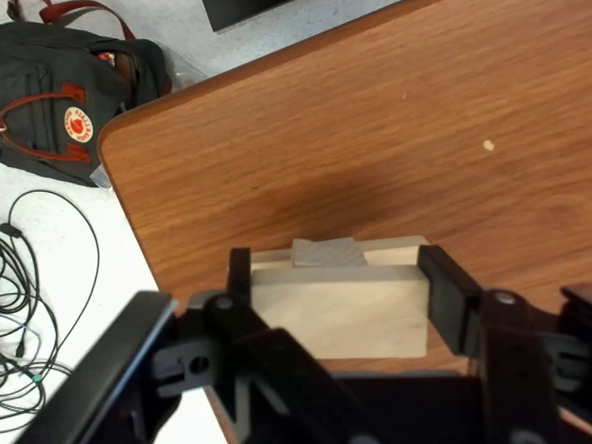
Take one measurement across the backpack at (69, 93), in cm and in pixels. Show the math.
Real size: about 26.7 cm
Edges: (69, 29), (71, 182)
Size in the image = sqrt((71 - 69)^2 + (182 - 29)^2) = 153 px
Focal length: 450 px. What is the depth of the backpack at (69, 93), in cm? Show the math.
Depth = focal length * real size / size in the image = 450 * 26.7 / 153 = 78.5 cm
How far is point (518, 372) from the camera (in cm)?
8.8
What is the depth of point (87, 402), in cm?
8.5
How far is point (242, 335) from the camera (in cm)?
10.2
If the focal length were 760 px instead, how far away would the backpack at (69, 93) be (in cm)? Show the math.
Depth = focal length * real size / size in the image = 760 * 26.7 / 153 = 132.6 cm
